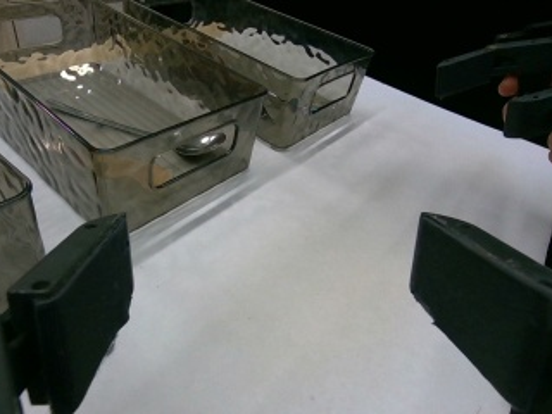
**Question:** how far the surface at x=501, y=268 from the surface at x=125, y=345
**Answer:** Roughly 0.190 m in a straight line.

**Question:** hey which is further back, the surface at x=92, y=57 or the surface at x=357, y=361
**Answer:** The surface at x=92, y=57 is further.

**Question:** Which is further into the scene, the surface at x=125, y=345 or the surface at x=325, y=285?
**Answer:** The surface at x=325, y=285 lies farther out.

**Question:** How far away from the viewer does the surface at x=49, y=125 sit?
**Answer:** About 0.224 m.

**Question:** How much distance separates the camera from the surface at x=99, y=171?
**Answer:** Looks like 0.208 m.

